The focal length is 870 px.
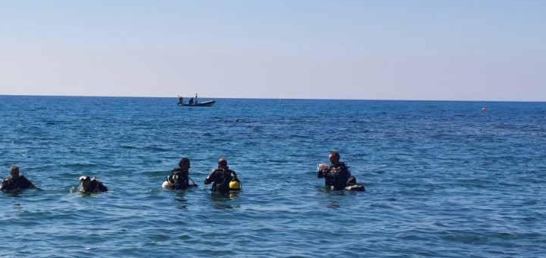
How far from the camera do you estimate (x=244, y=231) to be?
2074 centimetres

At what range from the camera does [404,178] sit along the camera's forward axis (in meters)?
35.0

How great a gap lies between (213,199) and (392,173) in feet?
41.4

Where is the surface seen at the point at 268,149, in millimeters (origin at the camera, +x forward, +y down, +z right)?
(52756, 1252, -312)

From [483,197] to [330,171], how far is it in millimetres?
4944

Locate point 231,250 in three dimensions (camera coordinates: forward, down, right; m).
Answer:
(18.17, 2.55, -0.87)

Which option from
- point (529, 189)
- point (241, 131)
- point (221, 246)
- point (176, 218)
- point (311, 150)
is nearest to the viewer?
point (221, 246)

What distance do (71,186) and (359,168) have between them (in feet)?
49.9

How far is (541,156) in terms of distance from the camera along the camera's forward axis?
4967cm

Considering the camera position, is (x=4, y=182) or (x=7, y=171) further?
(x=7, y=171)

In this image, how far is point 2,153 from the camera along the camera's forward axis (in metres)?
44.5

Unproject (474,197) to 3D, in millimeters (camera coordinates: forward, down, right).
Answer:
(28821, 2224, 6429)

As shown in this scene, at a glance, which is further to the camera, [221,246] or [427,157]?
[427,157]

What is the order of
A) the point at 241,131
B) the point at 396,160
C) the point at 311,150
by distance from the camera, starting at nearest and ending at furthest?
1. the point at 396,160
2. the point at 311,150
3. the point at 241,131

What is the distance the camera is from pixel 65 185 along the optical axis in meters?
29.9

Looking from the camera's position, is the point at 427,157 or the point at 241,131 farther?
the point at 241,131

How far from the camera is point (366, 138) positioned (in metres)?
68.0

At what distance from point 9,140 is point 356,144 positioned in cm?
2347

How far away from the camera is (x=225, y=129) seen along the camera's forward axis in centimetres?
7853

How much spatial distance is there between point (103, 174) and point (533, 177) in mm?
17372

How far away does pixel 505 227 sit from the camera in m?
22.4

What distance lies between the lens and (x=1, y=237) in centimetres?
1875

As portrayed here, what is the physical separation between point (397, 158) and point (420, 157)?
6.28 feet
